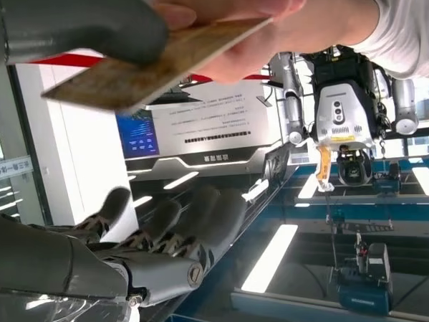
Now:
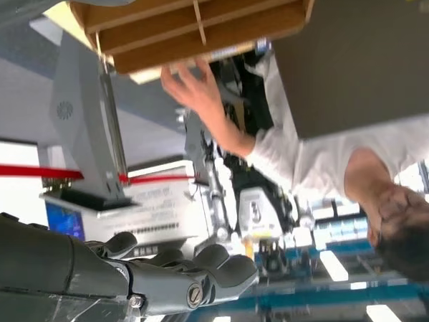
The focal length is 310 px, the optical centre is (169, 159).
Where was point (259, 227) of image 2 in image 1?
[341, 130]
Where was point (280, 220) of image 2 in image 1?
[370, 122]
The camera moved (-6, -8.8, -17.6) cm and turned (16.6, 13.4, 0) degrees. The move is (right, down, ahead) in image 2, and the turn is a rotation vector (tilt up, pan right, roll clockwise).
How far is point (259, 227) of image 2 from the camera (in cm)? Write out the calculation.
Match in image 1: (341, 130)
Lens distortion: small
Corrected for the turn = (341, 130) rotated by (-16.6, -13.4, 0) degrees = (257, 220)
Shift in y = 220 - 227 = -7 px, too small to triangulate
Depth by eye: about 219.2 cm
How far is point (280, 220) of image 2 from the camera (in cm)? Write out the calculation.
Match in image 1: (370, 122)
Lens distortion: small
Corrected for the turn = (370, 122) rotated by (-16.6, -13.4, 0) degrees = (280, 212)
Shift in y = 212 - 220 = -8 px, too small to triangulate
Depth by eye: about 213.5 cm
